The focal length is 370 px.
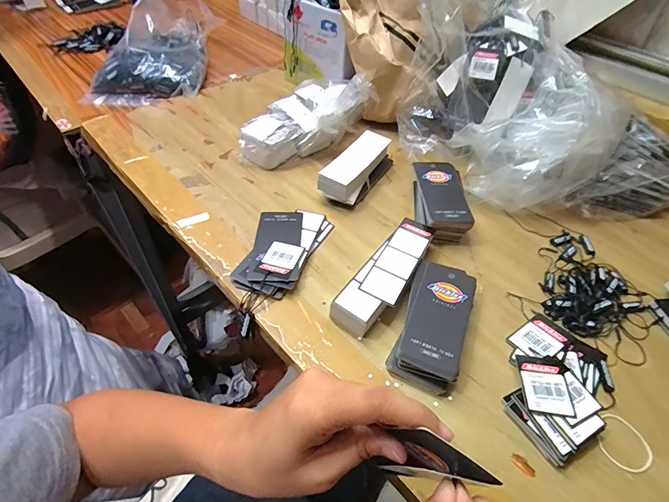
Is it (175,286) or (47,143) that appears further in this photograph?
(175,286)

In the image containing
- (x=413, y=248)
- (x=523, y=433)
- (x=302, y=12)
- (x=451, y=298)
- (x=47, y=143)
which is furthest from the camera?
(x=47, y=143)

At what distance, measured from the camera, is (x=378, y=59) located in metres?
0.503

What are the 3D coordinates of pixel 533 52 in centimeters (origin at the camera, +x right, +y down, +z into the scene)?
(26.5, -26.4, 49.7)

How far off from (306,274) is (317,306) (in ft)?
0.131

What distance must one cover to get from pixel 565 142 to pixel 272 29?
0.732 m

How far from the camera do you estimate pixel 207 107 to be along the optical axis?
59.6cm

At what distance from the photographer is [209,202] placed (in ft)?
1.469

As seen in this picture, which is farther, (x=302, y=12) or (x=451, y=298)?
(x=302, y=12)

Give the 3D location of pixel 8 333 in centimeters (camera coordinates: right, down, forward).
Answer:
(-42.2, 10.7, 48.3)

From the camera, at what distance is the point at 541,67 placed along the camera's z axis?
1.637 feet

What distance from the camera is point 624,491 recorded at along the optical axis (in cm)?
27.7

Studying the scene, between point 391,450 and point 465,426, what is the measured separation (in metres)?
0.145

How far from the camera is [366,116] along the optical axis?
57.1cm

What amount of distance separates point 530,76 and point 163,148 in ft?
1.666

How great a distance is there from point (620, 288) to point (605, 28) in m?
0.439

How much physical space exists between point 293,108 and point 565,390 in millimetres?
456

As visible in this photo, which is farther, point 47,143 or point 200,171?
point 47,143

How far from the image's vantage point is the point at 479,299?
38.4cm

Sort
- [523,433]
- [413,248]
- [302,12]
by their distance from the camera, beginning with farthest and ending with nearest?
[302,12]
[413,248]
[523,433]

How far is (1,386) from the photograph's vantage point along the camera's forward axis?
1.450ft

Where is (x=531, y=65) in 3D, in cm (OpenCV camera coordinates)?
(26.4, -24.8, 50.0)

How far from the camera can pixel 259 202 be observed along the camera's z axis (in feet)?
1.496
